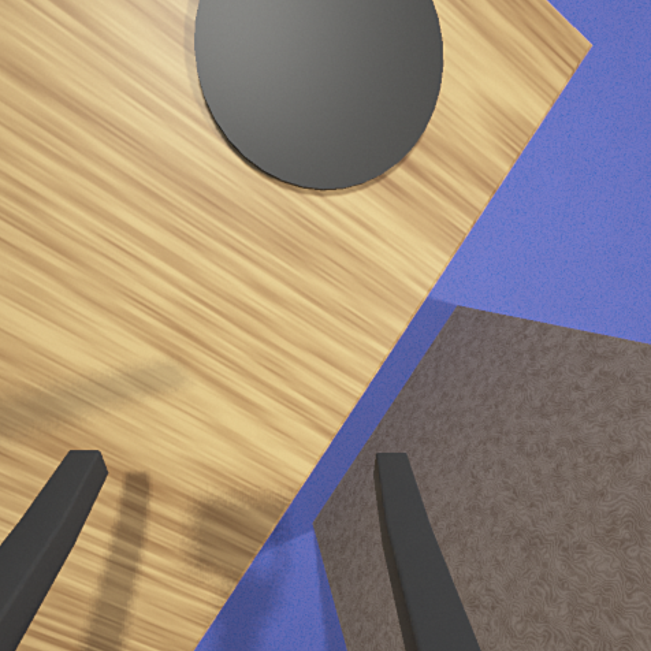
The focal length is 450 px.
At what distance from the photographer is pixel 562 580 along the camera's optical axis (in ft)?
1.379

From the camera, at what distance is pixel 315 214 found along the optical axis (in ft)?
0.592

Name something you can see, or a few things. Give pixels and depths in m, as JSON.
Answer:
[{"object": "coaster", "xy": [319, 67], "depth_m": 0.169}]

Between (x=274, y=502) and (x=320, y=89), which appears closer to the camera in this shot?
(x=320, y=89)

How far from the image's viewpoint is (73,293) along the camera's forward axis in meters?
0.168

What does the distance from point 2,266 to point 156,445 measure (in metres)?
0.087

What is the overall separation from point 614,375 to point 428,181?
1.434 feet

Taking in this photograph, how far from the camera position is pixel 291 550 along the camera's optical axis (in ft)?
3.050

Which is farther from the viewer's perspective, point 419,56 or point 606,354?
point 606,354

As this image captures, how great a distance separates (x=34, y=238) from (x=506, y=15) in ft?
0.649

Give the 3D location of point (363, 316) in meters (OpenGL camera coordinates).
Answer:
(0.016, 0.003, -0.190)

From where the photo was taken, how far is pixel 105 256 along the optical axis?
168 mm

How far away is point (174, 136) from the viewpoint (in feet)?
0.549

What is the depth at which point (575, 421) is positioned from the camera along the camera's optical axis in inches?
20.21

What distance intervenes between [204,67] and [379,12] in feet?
0.219

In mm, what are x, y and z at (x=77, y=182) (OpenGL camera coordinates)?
(-89, 51, -163)

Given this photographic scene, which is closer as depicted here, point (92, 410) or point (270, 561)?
point (92, 410)

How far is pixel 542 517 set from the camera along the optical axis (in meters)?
0.478
